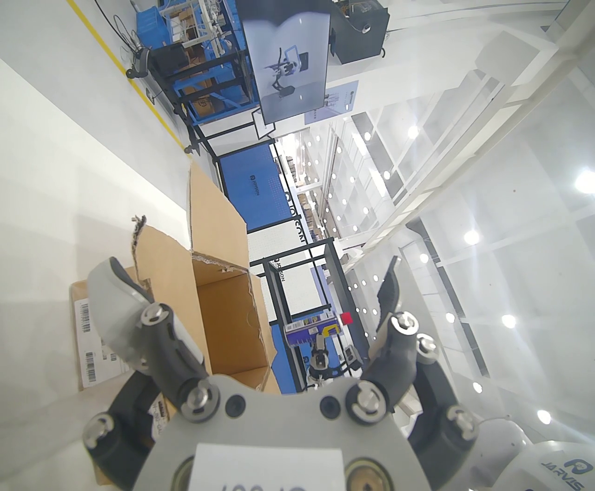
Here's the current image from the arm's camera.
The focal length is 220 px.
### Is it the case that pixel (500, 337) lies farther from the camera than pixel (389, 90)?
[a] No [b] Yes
[b] Yes

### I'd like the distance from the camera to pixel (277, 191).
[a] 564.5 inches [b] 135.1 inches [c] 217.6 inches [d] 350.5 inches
[b] 135.1 inches

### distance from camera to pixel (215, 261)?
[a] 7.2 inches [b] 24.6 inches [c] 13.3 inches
[c] 13.3 inches

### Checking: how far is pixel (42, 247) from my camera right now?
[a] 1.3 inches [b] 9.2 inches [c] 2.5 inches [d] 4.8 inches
[b] 9.2 inches

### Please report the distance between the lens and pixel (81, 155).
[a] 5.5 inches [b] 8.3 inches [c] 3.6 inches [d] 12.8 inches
[d] 12.8 inches

